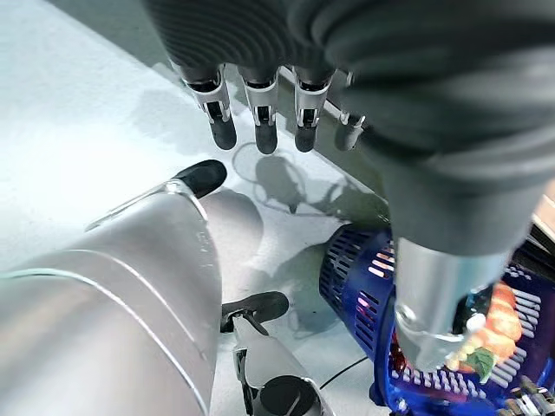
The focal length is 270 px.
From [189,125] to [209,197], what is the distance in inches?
6.34

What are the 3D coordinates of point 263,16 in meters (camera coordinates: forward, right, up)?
(0.060, -0.004, 0.045)

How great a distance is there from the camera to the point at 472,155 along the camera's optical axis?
52 millimetres

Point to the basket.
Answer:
(355, 287)

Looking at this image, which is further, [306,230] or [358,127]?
[306,230]

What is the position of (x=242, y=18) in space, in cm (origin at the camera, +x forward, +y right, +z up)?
(6.2, -0.9, 4.6)

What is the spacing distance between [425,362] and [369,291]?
38.5 cm

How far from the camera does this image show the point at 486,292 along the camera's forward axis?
0.230ft

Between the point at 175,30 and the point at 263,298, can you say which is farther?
the point at 263,298

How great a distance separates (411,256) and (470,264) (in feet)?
0.043

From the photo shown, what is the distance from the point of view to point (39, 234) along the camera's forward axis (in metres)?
0.555

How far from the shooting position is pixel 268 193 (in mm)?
653

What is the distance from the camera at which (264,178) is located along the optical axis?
0.647 m

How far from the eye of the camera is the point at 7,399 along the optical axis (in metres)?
0.060

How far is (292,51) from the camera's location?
0.070 m

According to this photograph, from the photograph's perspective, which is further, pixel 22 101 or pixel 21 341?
pixel 22 101

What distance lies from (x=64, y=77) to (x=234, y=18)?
669mm

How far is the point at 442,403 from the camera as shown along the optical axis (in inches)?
17.88
